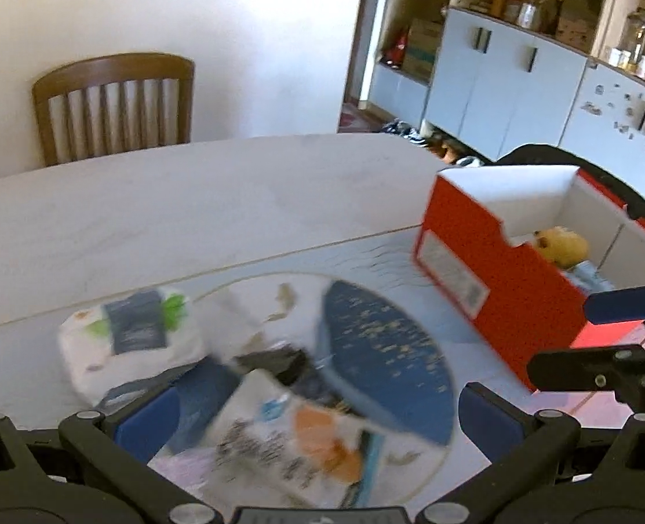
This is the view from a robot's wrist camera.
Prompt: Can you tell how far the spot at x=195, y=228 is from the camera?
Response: ~18.3 in

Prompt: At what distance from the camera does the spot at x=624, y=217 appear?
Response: ~18.5 in

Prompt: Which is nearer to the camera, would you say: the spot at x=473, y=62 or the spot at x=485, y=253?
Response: The spot at x=485, y=253

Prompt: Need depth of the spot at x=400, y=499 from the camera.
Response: ~10.2 in

